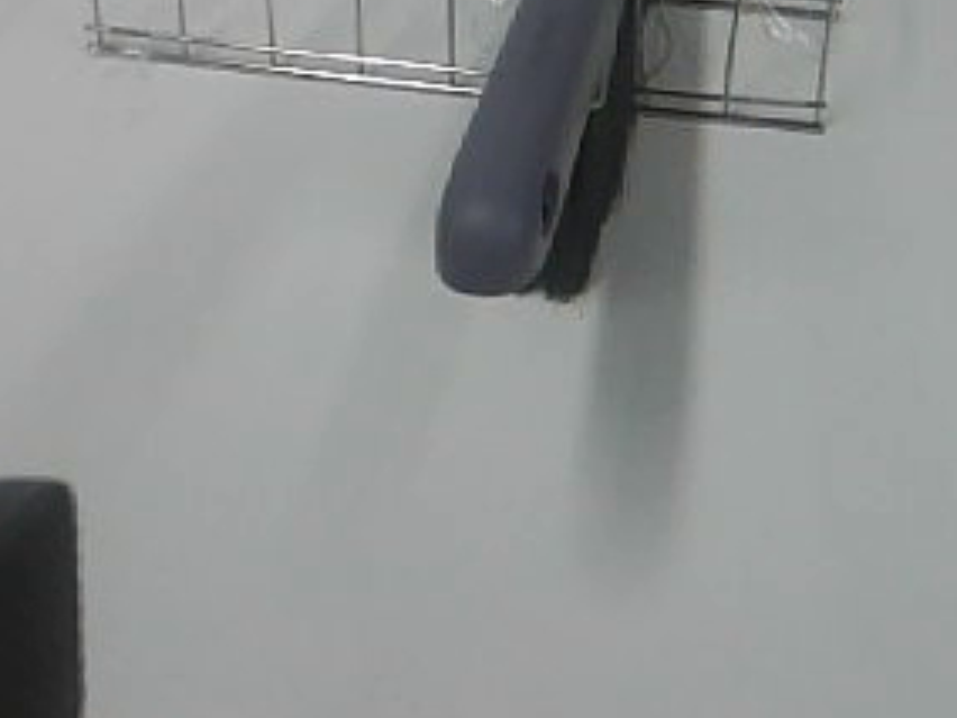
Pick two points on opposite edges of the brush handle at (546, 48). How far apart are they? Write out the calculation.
Actual span ≈ 3.2 cm
Edges: (506, 34), (604, 69)
Span in the image = sqrt((604 - 506)^2 + (69 - 34)^2) = 104 px
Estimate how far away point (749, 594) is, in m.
0.48
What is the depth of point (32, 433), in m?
0.52
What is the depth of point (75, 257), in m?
0.59
